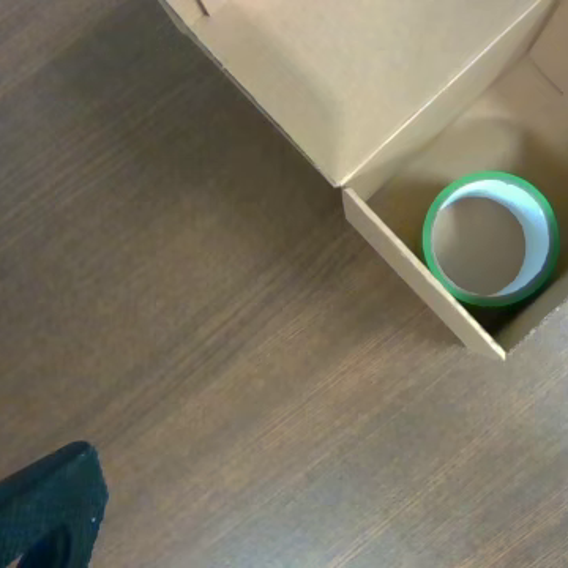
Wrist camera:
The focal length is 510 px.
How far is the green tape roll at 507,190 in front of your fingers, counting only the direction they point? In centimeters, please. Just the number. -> 27.4
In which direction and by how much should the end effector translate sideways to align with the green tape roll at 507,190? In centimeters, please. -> right 10.1
